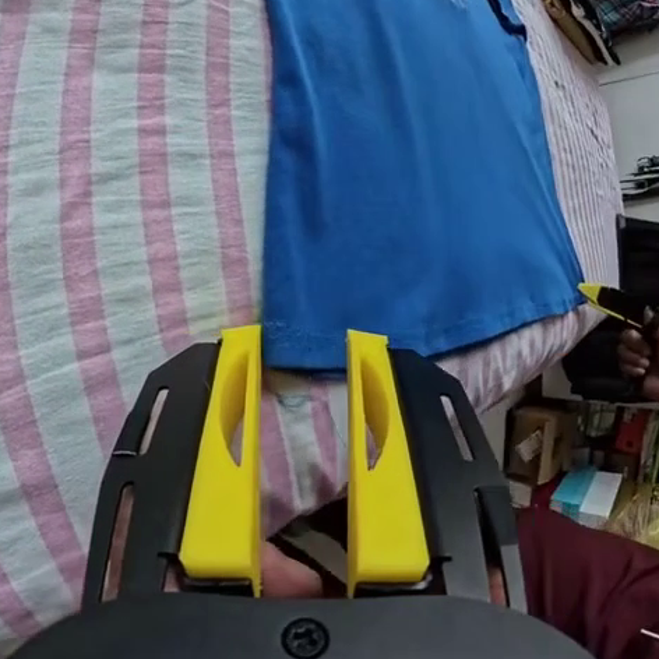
Camera distance of the point at (285, 229)?
1. 0.076 metres 2. 0.221 metres 3. 0.379 metres 4. 0.129 metres
2
Length of the straight line joining the point at (426, 95) and the point at (74, 441)?
1. 0.796 metres 2. 0.173 metres 3. 0.371 metres
3
depth of the point at (518, 242)
1. 0.426 metres 2. 0.899 metres 3. 1.895 metres
1
Depth estimate for the point at (133, 257), please.
1. 0.292 metres 2. 0.168 metres
2
Which has the larger depth value, the point at (74, 441) or the point at (184, 328)?
1. the point at (184, 328) 2. the point at (74, 441)
1
Give the depth of the point at (279, 56) relative to the camera.
1. 0.054 metres 2. 0.220 metres 3. 0.109 metres
2
Does the point at (426, 95) lie beyond 0.15 metres of the camera?
1. No 2. Yes
2
